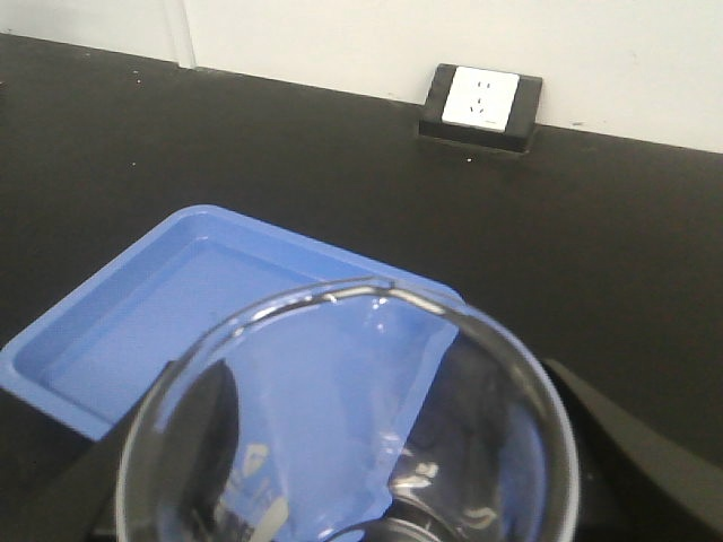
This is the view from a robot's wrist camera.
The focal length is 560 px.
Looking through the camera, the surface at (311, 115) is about 32 inches away.
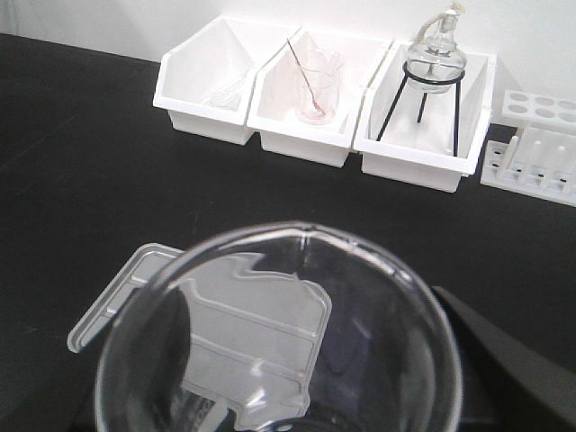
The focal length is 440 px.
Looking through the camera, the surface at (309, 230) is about 4 inches away.
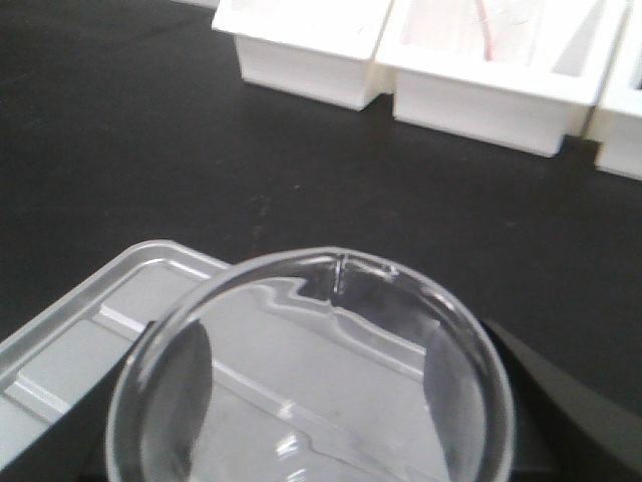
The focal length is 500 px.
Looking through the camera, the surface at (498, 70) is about 14 inches away.
